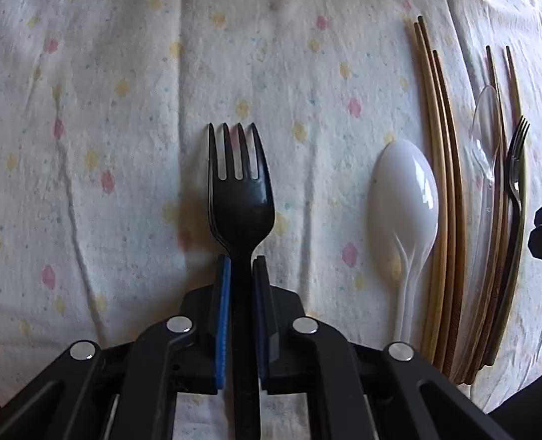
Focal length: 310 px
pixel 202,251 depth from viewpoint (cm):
12.8
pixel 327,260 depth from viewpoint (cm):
13.9
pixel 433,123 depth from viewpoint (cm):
14.6
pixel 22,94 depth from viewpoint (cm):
10.8
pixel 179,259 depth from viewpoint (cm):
12.6
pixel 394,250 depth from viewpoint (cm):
14.2
